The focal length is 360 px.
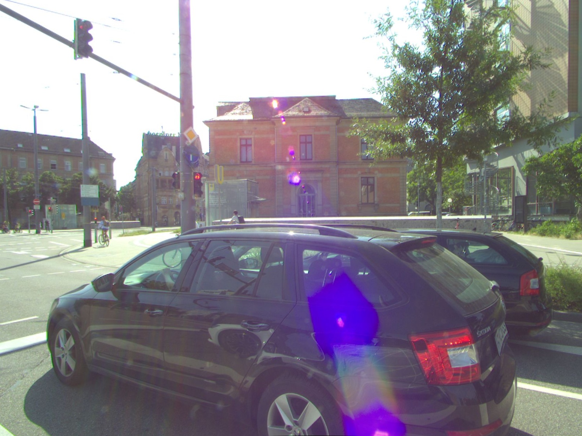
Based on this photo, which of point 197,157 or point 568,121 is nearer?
point 568,121

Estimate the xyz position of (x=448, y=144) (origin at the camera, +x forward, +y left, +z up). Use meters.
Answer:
(7.61, -3.43, 1.54)

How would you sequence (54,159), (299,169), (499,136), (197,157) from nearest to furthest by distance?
(499,136) → (197,157) → (299,169) → (54,159)

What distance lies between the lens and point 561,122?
5.84 m

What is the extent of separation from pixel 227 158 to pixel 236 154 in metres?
0.97

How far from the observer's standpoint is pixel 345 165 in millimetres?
35744

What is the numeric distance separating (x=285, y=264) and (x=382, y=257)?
6.48 ft

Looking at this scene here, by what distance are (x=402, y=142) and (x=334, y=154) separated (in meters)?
28.2

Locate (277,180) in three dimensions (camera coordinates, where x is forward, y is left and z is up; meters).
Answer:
(35.72, 1.32, 3.62)

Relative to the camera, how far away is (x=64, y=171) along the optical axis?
3222 inches

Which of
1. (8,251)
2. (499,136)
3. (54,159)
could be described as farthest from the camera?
(54,159)

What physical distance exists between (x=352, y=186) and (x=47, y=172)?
64.5 metres

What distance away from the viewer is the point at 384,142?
29.3 feet

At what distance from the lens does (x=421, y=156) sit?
318 inches

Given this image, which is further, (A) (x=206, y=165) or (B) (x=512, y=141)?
(A) (x=206, y=165)

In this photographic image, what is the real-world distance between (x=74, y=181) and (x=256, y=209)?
62143 millimetres

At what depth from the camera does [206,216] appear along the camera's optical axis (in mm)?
27975

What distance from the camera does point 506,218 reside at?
100 ft

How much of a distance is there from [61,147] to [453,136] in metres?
94.1

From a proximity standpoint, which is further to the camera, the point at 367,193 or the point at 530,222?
the point at 367,193

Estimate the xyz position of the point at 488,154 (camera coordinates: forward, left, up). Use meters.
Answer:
(7.64, -4.35, 1.35)

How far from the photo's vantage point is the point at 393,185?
116 feet

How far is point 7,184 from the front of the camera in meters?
66.7
